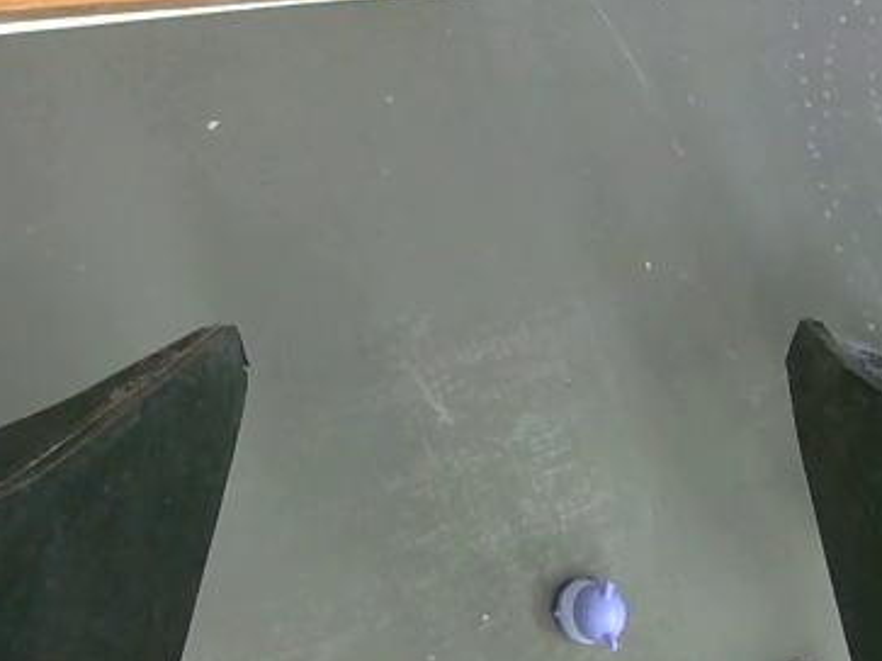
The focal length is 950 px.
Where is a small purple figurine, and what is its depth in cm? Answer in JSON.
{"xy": [586, 606], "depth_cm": 30.3}
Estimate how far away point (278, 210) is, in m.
0.317
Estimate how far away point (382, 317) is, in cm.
32.1
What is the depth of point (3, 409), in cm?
26.9
